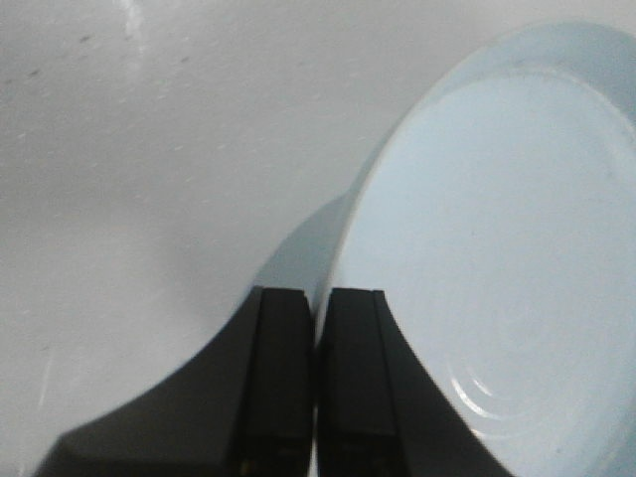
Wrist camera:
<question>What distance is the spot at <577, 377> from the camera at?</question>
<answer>I'd estimate 0.19 m.</answer>
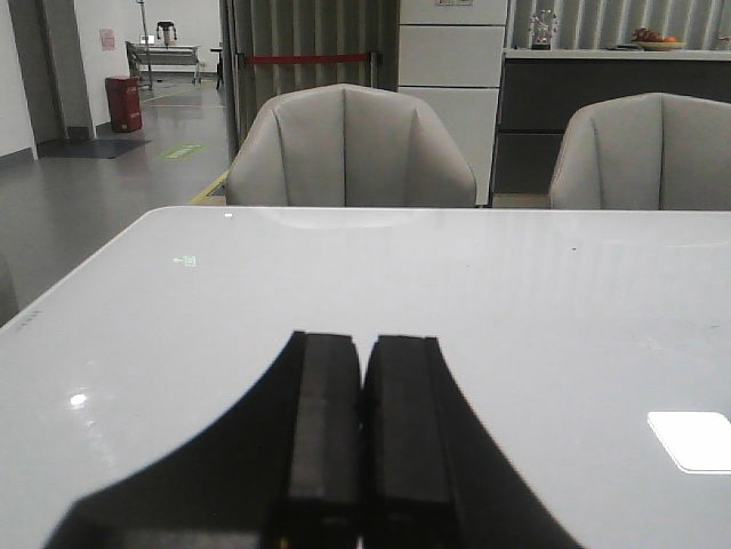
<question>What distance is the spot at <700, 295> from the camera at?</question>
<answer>I'd estimate 0.61 m.</answer>
